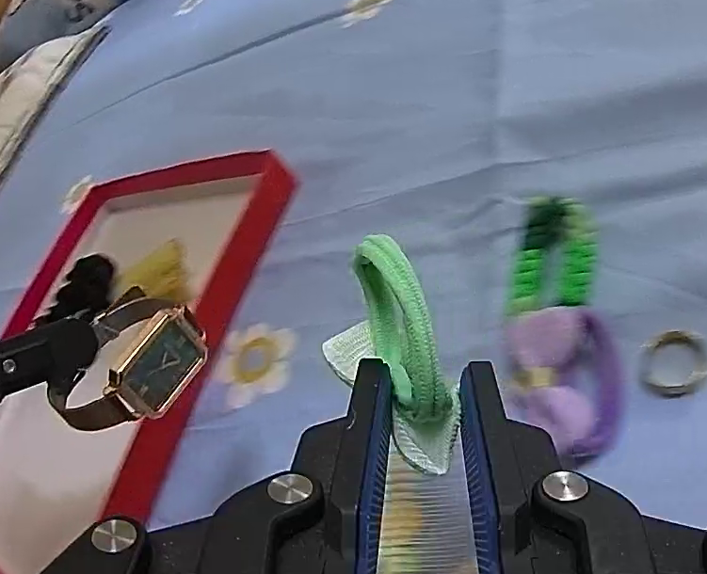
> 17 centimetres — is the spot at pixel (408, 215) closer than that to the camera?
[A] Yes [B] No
[B]
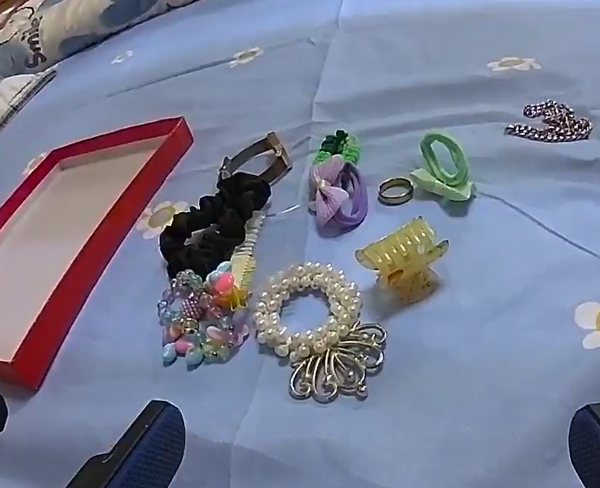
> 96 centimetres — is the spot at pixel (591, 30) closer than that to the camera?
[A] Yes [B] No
[A]
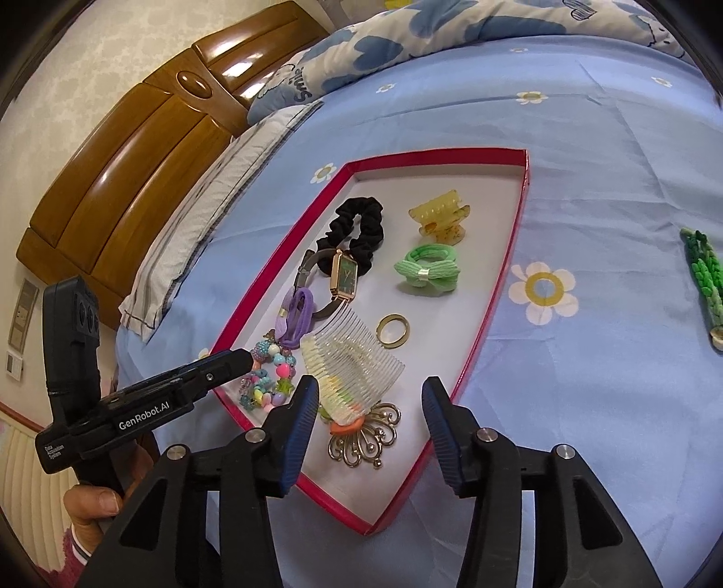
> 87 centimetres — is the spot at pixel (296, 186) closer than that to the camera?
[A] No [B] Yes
[B]
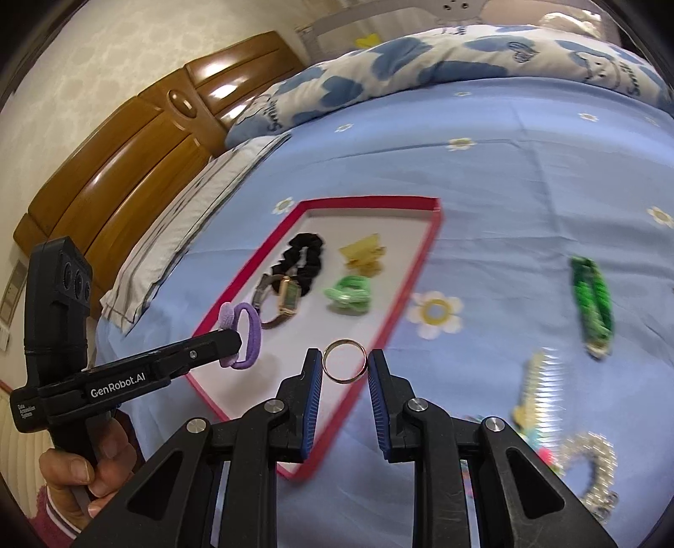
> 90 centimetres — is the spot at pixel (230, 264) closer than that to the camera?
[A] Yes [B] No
[A]
